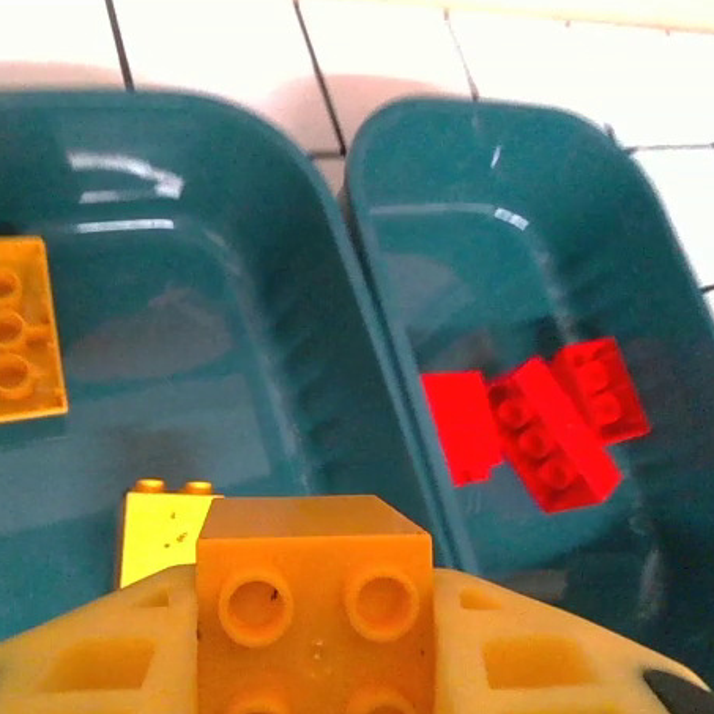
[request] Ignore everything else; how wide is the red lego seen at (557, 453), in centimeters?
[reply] 3.7 cm.
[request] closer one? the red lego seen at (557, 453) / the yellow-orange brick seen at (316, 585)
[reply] The yellow-orange brick.
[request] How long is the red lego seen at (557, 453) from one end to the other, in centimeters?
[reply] 6.5 cm.
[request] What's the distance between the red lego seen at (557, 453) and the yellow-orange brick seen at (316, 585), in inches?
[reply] 8.7 in.
